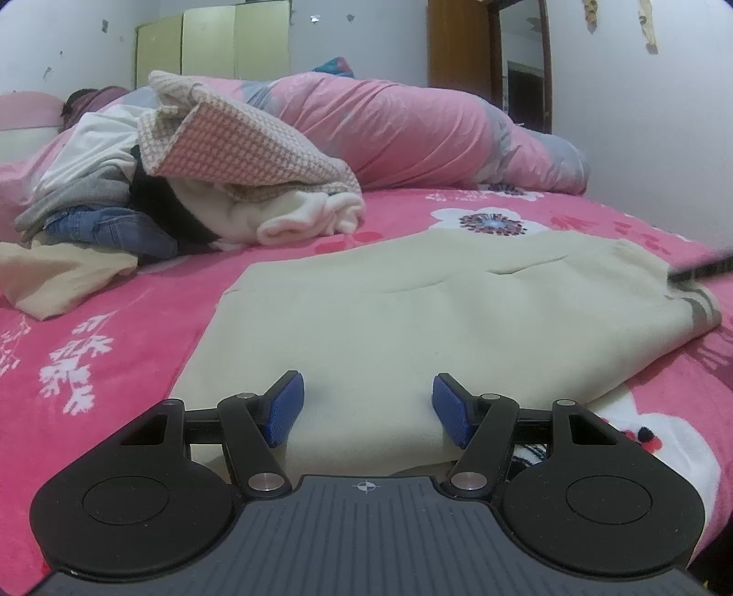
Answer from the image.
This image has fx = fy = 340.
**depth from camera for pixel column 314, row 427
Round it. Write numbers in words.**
Thirteen centimetres

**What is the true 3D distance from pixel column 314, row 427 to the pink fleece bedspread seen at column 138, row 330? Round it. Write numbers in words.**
Twenty-three centimetres

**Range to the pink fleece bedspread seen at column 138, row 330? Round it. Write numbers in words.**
Twenty-six centimetres

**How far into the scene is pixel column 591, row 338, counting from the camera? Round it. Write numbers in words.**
Sixteen centimetres

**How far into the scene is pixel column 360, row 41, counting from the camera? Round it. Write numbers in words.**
Two hundred seven centimetres

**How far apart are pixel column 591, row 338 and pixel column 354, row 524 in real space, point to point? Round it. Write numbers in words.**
Sixteen centimetres

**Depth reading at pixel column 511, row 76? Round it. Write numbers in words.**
Two hundred thirty-nine centimetres

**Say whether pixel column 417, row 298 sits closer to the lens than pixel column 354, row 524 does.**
No

